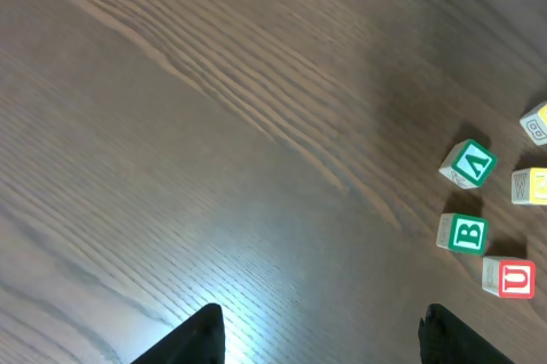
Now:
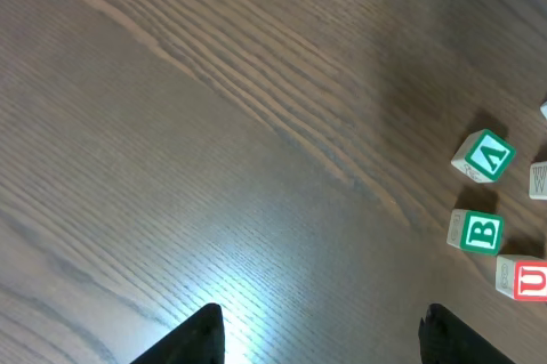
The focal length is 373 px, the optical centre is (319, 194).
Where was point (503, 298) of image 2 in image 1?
[489, 296]
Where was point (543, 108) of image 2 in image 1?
[521, 121]
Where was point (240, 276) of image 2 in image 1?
[242, 277]
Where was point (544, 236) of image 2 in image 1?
[525, 238]
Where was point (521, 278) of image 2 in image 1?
[505, 277]
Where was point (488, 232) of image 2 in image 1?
[473, 233]
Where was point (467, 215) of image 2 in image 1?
[454, 217]
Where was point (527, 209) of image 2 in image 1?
[509, 213]
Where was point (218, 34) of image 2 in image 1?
[224, 52]
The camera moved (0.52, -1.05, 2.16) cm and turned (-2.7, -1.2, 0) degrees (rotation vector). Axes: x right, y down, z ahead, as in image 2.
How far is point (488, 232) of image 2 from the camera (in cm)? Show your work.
Match in image 1: (473, 233)
Lens distortion: small
With the camera's turn undone = (473, 233) rotated by (2.7, 1.2, 0) degrees = (482, 216)
Disparity in y = 216 - 232 = -16 px
Pixels from centre = 216 - 194 = 22 px
Depth = (focal length * move down - pixels from centre * move ahead) / disparity = (373 * (-1.05) - 22 * 2.16) / (-16) = (-391.65 - 47.52) / (-16) = -439.17 / (-16) = 27.4 cm
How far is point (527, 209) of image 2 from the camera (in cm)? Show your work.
Match in image 1: (509, 213)
Lens distortion: small
With the camera's turn undone = (509, 213) rotated by (2.7, 1.2, 0) degrees = (519, 196)
Disparity in y = 196 - 209 = -13 px
Pixels from centre = 196 - 194 = 2 px
Depth = (focal length * move down - pixels from centre * move ahead) / disparity = (373 * (-1.05) - 2 * 2.16) / (-13) = (-391.65 - 4.32) / (-13) = -395.97 / (-13) = 30.5 cm
